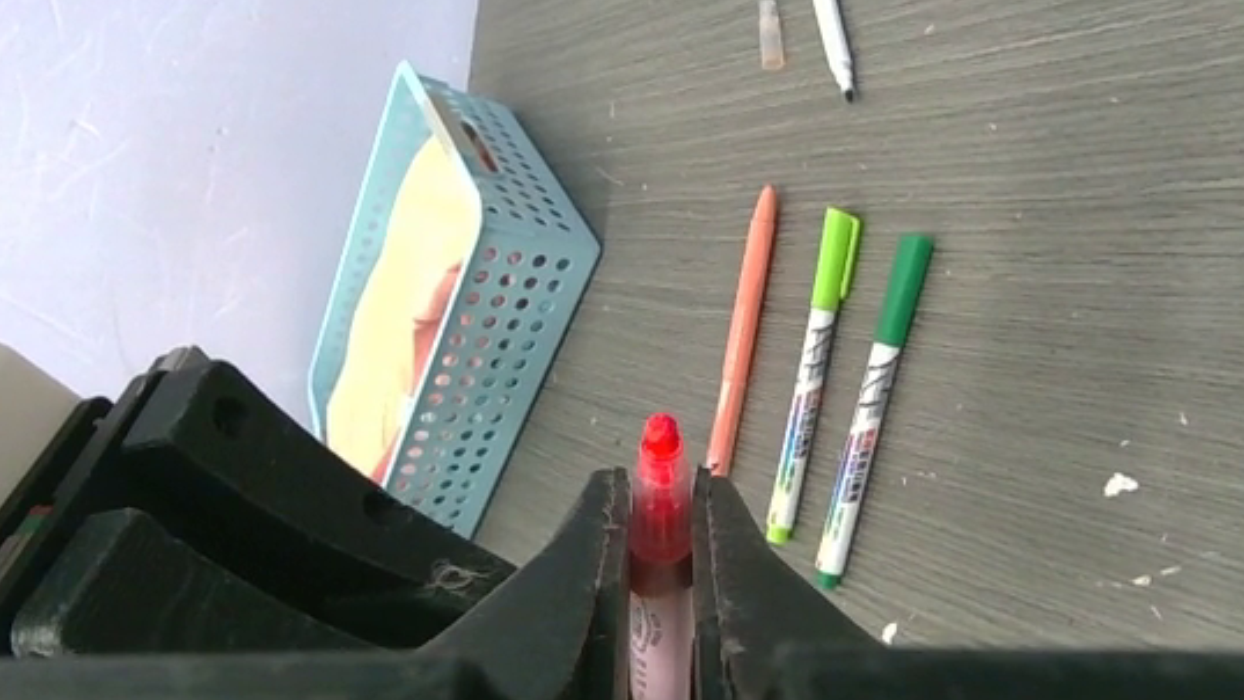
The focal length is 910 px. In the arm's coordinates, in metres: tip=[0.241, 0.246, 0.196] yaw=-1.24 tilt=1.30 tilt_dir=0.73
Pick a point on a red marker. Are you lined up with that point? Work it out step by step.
Red marker: pixel (661, 541)
Going straight down, the gripper lands at: (1196, 523)
Offset right in the image: about 0.011 m, after correcting for the viewing angle (in raw pixels, the point is left of the landing spot)
Offset up in the image: about -0.009 m
Image right, in the arm's axes = (cos(yaw), sin(yaw)) = (cos(-1.24), sin(-1.24)) = (0.325, -0.946)
Image up, in the arm's axes = (-sin(yaw), cos(yaw)) = (0.946, 0.325)
Move = offset right * image right + offset up * image up = 0.011 * (0.325, -0.946) + (-0.009) * (0.946, 0.325) = (-0.005, -0.013) m
New position = tip + move = (0.241, 0.246) + (-0.005, -0.013) = (0.236, 0.233) m
Distance to move = sqrt((-0.005)^2 + (-0.013)^2) = 0.014 m
Lined up (within 0.02 m)? 0.014 < 0.02, so yes
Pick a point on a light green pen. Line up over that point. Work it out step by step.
Light green pen: pixel (839, 228)
Going straight down, the gripper lands at: (1196, 523)
Offset right in the image: about -0.117 m
Offset up in the image: about 0.123 m
Image right, in the arm's axes = (cos(yaw), sin(yaw)) = (cos(-1.24), sin(-1.24)) = (0.325, -0.946)
Image up, in the arm's axes = (-sin(yaw), cos(yaw)) = (0.946, 0.325)
Move = offset right * image right + offset up * image up = -0.117 * (0.325, -0.946) + 0.123 * (0.946, 0.325) = (0.078, 0.151) m
New position = tip + move = (0.241, 0.246) + (0.078, 0.151) = (0.319, 0.397) m
Distance to move = sqrt(0.078^2 + 0.151^2) = 0.170 m
Already lined up (within 0.02 m)? 0.170 >= 0.02, so no
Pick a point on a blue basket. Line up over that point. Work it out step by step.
Blue basket: pixel (531, 263)
Going straight down, the gripper lands at: (1196, 523)
Offset right in the image: about -0.319 m
Offset up in the image: about 0.159 m
Image right, in the arm's axes = (cos(yaw), sin(yaw)) = (cos(-1.24), sin(-1.24)) = (0.325, -0.946)
Image up, in the arm's axes = (-sin(yaw), cos(yaw)) = (0.946, 0.325)
Move = offset right * image right + offset up * image up = -0.319 * (0.325, -0.946) + 0.159 * (0.946, 0.325) = (0.047, 0.353) m
New position = tip + move = (0.241, 0.246) + (0.047, 0.353) = (0.288, 0.599) m
Distance to move = sqrt(0.047^2 + 0.353^2) = 0.356 m
Already lined up (within 0.02 m)? 0.356 >= 0.02, so no
